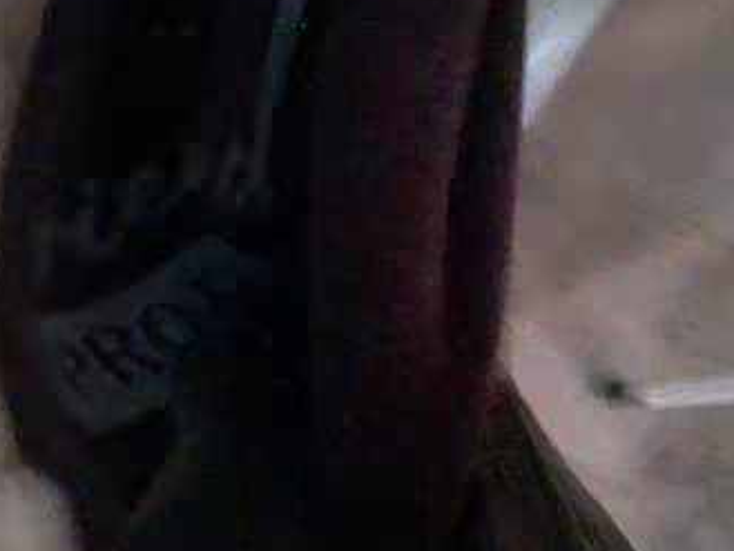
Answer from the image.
Q: Identify whichever of point (594, 206) and point (346, 179) lies farther from the camera.
A) point (594, 206) B) point (346, 179)
A: A
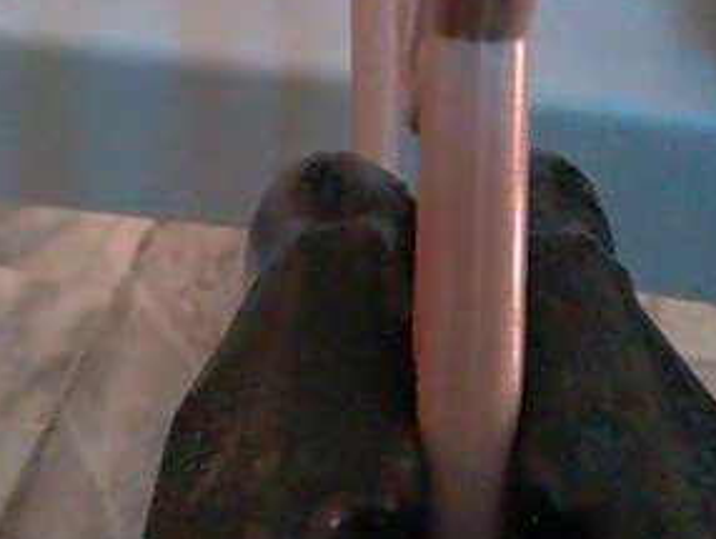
Q: Identify whichever of point (654, 86) and point (394, 297) lies farther from the camera.
A) point (654, 86) B) point (394, 297)
A: A
